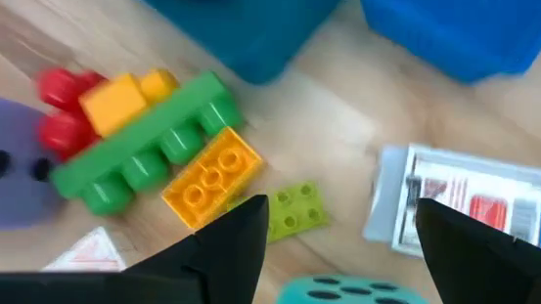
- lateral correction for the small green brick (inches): left 0.9
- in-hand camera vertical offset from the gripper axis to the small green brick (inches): down 2.1
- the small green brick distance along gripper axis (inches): 3.5
